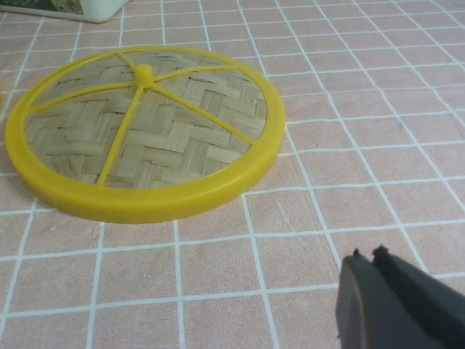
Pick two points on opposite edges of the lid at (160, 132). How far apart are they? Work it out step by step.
Physical size ≈ 21.0 cm
Opposite edges: (7, 144), (284, 123)
Size in pixels = √((284 - 7)² + (144 - 123)²) = 278 px
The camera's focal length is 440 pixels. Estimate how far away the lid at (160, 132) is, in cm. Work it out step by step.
Distance = focal length · physical size / size in pixels = 440 · 21.0 / 278 = 33.2 cm
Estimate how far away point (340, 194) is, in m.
0.306
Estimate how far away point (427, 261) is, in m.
0.263
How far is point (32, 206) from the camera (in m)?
0.304
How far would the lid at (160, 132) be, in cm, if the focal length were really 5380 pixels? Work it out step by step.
Distance = focal length · physical size / size in pixels = 5380 · 21.0 / 278 = 406.4 cm
